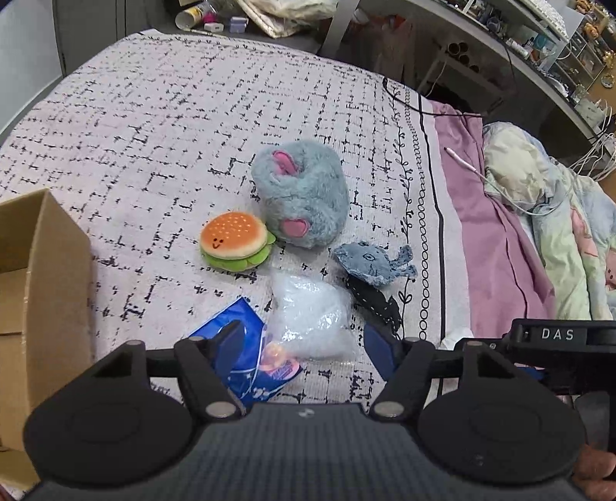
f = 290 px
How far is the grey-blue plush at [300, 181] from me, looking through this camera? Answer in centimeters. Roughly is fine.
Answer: 21 cm
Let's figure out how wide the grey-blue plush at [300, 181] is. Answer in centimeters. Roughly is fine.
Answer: 7 cm
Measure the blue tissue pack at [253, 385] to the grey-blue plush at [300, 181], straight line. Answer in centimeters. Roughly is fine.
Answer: 15 cm
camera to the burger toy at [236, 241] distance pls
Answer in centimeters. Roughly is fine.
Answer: 21 cm
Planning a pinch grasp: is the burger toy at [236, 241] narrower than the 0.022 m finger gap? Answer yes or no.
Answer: No
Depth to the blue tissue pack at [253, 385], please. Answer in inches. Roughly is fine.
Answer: 7 in
